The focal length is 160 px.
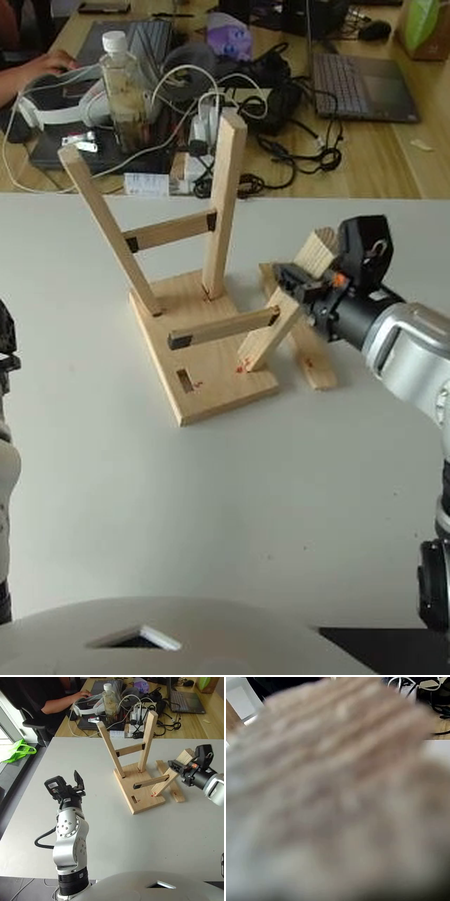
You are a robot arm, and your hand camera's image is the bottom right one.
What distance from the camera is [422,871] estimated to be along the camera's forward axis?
0.073 meters

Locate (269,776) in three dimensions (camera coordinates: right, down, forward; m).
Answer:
(-0.030, -0.005, 0.070)

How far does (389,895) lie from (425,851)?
0.029m

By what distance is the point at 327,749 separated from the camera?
77 millimetres

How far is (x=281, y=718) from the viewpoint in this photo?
0.100 metres

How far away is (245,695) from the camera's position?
5.114 ft

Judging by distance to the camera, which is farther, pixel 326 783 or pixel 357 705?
pixel 357 705

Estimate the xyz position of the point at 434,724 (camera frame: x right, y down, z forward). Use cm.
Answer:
(26.5, -17.6, 45.5)

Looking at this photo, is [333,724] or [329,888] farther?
[333,724]

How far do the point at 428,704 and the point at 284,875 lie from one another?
661 millimetres

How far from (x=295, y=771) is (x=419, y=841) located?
61 millimetres

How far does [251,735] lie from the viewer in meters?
0.091

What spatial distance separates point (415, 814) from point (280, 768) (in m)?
0.063

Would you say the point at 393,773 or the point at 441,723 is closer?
the point at 393,773

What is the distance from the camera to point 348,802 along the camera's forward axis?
63mm

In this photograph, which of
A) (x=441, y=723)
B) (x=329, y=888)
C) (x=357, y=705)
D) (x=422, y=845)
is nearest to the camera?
(x=329, y=888)

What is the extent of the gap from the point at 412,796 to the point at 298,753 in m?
0.056

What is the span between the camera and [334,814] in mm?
60

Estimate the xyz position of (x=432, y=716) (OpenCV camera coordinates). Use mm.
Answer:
(277, -211, 487)

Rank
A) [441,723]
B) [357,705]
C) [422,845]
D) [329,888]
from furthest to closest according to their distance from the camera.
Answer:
1. [441,723]
2. [357,705]
3. [422,845]
4. [329,888]

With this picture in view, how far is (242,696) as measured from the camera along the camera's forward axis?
1.536 m

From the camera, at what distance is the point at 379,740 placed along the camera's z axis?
9.9 cm

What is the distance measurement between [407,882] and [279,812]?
5.7 cm
